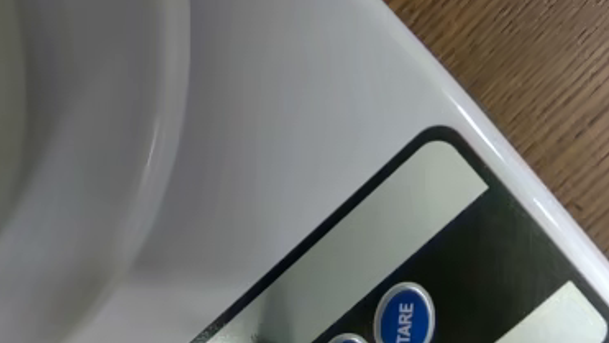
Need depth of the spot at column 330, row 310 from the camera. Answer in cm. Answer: 9.6 cm.
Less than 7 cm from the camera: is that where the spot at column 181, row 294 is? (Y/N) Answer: N.
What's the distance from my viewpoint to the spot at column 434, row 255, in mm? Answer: 95 mm.
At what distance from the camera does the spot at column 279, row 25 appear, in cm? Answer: 8.9 cm.
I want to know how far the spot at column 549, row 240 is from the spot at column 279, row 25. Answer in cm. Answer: 6.0 cm.
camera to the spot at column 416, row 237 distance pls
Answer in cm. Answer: 9.4 cm.
